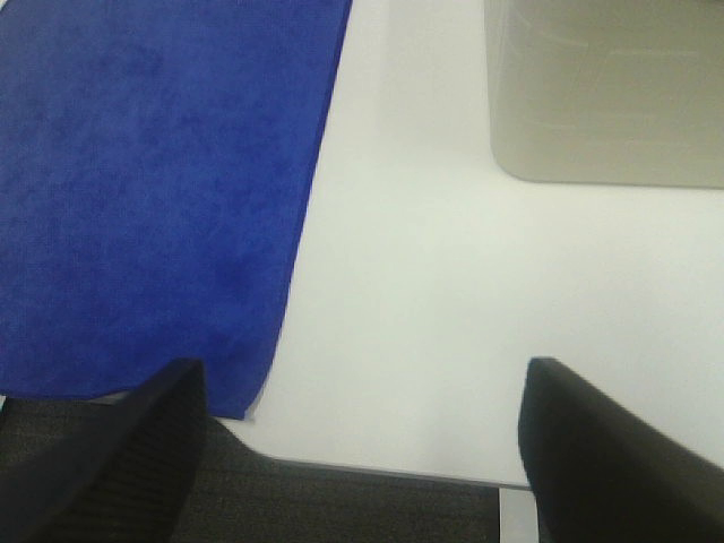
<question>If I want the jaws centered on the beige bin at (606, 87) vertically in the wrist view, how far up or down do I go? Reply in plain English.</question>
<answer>Looking through the wrist camera, the vertical separation between the gripper's forward line and the beige bin is 0.044 m up.</answer>
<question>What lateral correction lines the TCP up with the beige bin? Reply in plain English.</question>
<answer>The horizontal offset in the image from the tool tip to the beige bin is 0.144 m right.</answer>
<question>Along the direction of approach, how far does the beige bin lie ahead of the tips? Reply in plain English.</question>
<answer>Ignoring sideways offset, the beige bin is ahead of the fingertips along the gripper's pointing direction by 0.232 m.</answer>
